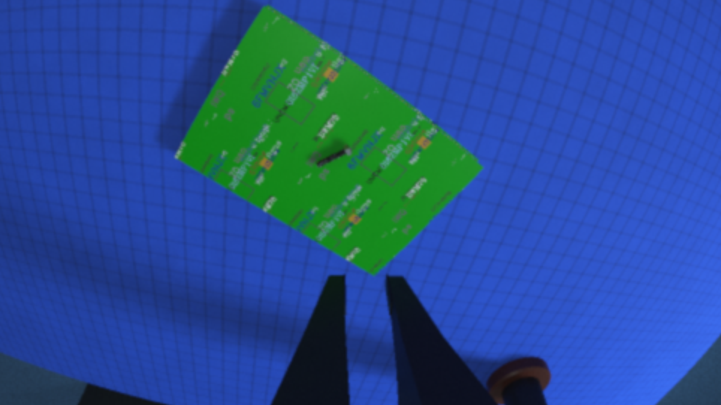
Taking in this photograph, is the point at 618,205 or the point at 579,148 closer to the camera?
the point at 579,148

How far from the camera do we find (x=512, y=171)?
13.51 inches

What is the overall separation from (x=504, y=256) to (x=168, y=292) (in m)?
0.354

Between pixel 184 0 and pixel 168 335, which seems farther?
pixel 168 335

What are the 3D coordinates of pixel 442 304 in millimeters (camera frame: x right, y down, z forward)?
(87, 106, 421)

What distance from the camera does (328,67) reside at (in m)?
0.279

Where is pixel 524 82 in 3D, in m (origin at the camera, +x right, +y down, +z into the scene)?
(0.131, -0.095, 0.303)

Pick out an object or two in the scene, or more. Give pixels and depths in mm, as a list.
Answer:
- book [311,120]: 298 mm
- bolt [335,156]: 308 mm

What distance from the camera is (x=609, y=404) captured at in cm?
57.8

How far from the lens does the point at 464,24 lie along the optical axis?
0.917ft

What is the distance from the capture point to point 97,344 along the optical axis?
454 millimetres

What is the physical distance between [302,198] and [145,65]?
16.8 centimetres

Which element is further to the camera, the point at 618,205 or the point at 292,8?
the point at 618,205

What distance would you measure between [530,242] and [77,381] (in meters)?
2.648

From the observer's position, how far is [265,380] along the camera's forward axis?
0.486m

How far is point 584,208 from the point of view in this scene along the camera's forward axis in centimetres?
36.5

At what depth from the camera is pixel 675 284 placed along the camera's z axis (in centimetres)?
43.1

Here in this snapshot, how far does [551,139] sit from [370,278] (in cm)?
21.4
